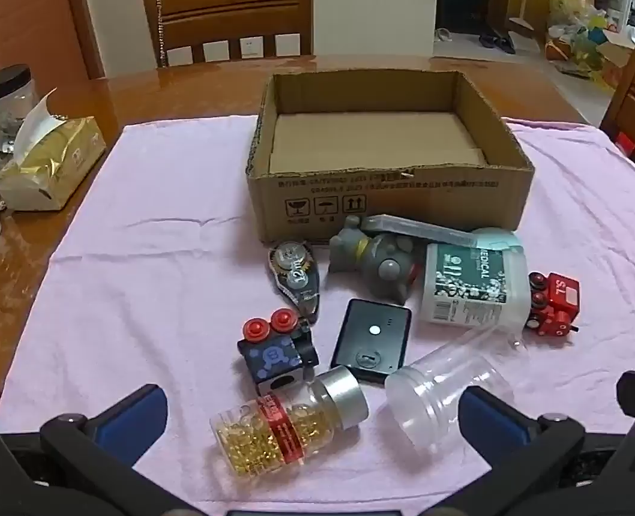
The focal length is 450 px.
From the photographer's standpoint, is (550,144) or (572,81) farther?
(572,81)

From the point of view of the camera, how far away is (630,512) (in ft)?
0.159

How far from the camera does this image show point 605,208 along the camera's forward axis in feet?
1.415

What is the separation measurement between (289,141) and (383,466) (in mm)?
377

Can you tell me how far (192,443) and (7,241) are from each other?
35.3 cm

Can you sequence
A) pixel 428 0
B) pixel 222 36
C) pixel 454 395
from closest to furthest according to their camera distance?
pixel 454 395
pixel 222 36
pixel 428 0

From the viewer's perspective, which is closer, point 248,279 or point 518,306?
point 518,306

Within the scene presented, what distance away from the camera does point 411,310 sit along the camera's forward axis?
1.149 ft

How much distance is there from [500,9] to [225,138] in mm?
3801

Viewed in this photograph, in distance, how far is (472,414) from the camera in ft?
0.393

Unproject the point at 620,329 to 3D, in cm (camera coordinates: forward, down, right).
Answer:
(32.5, 5.9, 26.8)

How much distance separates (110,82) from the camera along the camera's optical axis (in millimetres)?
746

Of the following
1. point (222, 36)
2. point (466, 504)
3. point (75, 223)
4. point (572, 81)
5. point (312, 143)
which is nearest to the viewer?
point (466, 504)

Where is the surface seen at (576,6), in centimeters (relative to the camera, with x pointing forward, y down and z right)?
(287.9, -217.0, 218.5)

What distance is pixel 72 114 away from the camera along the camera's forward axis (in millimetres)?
655

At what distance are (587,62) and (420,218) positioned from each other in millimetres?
3501

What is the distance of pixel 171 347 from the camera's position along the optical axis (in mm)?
330

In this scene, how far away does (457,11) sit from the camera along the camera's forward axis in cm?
352.9

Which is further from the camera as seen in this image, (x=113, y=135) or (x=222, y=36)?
(x=222, y=36)

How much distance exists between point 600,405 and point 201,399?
0.980ft

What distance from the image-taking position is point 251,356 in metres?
0.293

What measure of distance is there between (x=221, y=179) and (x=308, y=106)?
164 millimetres

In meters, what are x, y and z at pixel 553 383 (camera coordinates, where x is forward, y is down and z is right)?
(0.295, 0.092, 0.179)
